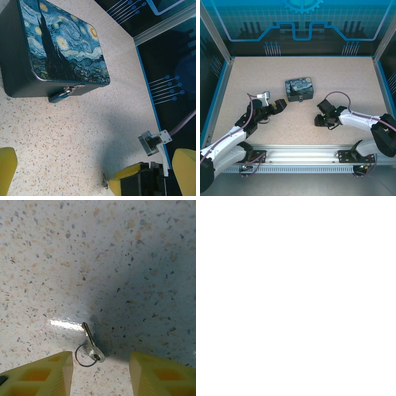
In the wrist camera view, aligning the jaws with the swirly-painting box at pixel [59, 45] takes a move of 50 mm to the left and 37 mm up.
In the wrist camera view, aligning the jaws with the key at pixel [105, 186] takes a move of 23 mm to the right and 231 mm down.
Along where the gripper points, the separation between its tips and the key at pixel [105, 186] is 136 mm.
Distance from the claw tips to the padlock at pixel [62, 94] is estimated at 178 mm.
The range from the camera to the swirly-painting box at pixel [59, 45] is 224 mm.
